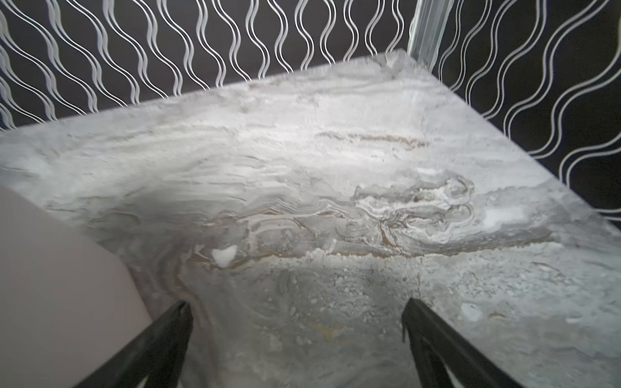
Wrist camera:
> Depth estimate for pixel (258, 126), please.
28.6cm
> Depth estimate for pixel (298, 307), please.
14.9cm
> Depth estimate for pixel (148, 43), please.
37.0cm
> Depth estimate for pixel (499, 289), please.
14.2cm
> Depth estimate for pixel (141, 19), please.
35.0cm
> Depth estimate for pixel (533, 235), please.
16.1cm
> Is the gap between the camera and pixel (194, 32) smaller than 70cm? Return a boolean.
true
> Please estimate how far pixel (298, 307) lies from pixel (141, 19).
46.5cm
